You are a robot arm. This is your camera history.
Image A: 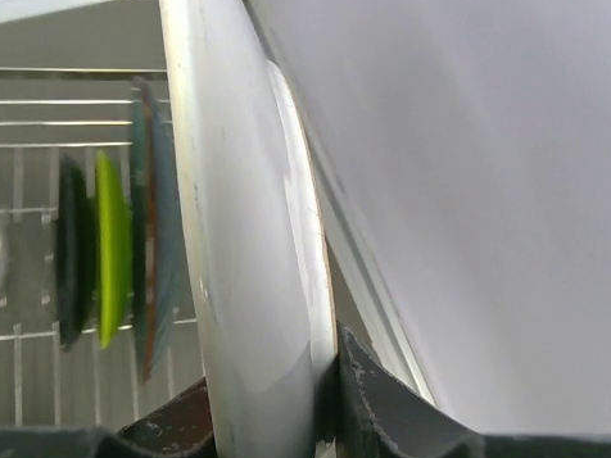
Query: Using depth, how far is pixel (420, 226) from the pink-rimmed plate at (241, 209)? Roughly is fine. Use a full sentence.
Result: The segment joining pixel (420, 226) and the pink-rimmed plate at (241, 209) has a length of 38cm.
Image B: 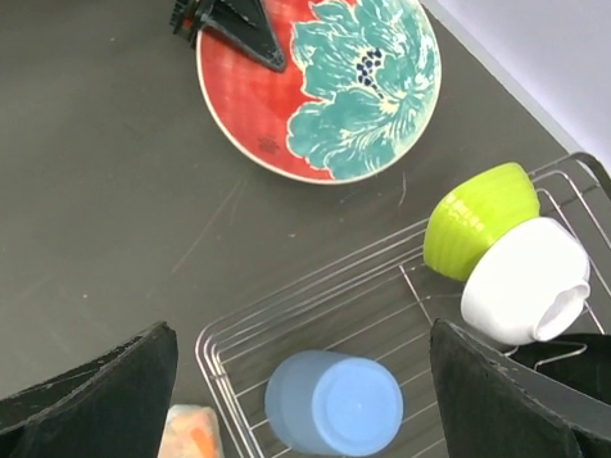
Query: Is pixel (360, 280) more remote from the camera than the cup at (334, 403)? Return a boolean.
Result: True
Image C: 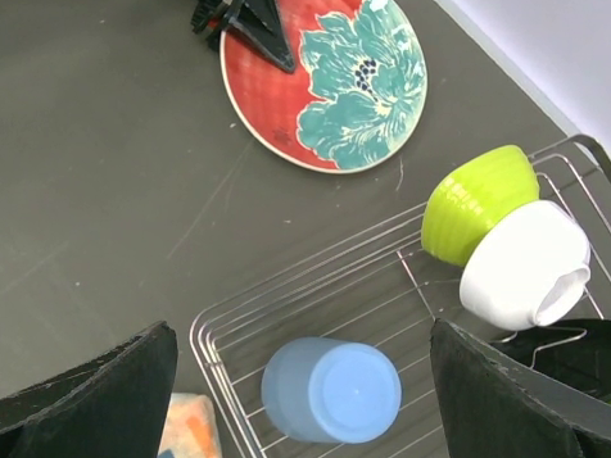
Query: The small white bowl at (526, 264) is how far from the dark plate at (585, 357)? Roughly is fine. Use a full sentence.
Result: The straight-line distance between the dark plate at (585, 357) and the small white bowl at (526, 264) is 11cm.
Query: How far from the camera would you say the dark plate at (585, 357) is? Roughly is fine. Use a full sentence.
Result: Measured from the camera, the dark plate at (585, 357) is 40cm away.
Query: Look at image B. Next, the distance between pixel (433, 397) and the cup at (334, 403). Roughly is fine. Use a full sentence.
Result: The actual distance between pixel (433, 397) and the cup at (334, 403) is close to 20cm.
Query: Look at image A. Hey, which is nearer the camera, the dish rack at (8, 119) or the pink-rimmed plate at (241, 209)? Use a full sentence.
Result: From the camera's viewpoint, the closer of the dish rack at (8, 119) and the pink-rimmed plate at (241, 209) is the pink-rimmed plate.
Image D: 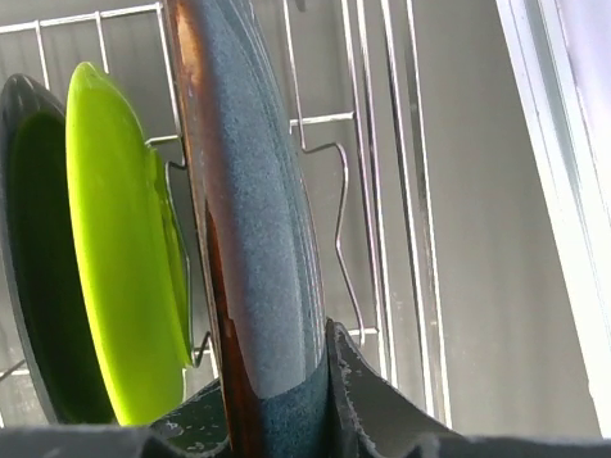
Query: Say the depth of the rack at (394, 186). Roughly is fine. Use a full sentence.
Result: Seen from the camera, the rack at (394, 186) lies at a depth of 27cm.
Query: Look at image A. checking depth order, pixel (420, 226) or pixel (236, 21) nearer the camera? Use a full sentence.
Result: Between pixel (420, 226) and pixel (236, 21), the one that comes first in depth is pixel (236, 21).
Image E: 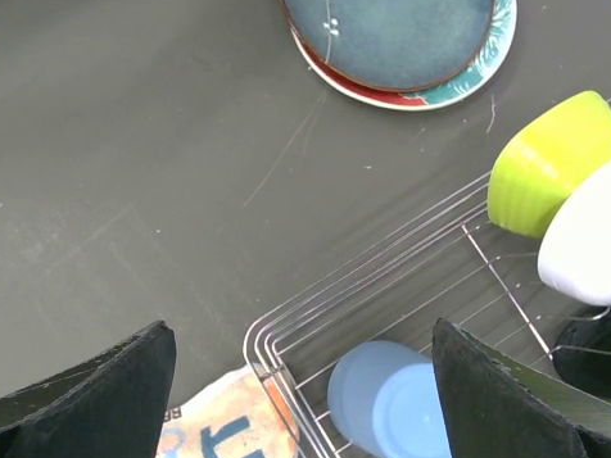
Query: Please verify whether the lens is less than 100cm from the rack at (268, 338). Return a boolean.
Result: True
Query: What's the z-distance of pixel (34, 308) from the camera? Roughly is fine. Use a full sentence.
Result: The distance from the camera to pixel (34, 308) comes out to 43cm.
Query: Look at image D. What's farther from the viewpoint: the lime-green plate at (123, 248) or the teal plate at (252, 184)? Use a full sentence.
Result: Looking at the lime-green plate at (123, 248) and the teal plate at (252, 184), the one further back is the lime-green plate.
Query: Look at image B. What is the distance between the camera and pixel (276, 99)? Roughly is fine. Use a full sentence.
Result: The camera is separated from pixel (276, 99) by 46cm.
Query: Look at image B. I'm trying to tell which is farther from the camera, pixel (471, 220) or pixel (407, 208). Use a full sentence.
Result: Of pixel (471, 220) and pixel (407, 208), the camera is farther from pixel (407, 208).
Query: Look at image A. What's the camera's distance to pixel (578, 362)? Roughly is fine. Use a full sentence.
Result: Along the camera's viewing axis, pixel (578, 362) is 32cm out.
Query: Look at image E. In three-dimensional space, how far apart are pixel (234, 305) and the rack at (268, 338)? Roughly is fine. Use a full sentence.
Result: The Euclidean distance from pixel (234, 305) to the rack at (268, 338) measures 4cm.
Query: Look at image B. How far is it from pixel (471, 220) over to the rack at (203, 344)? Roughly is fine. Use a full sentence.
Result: The real-world distance between pixel (471, 220) and the rack at (203, 344) is approximately 26cm.
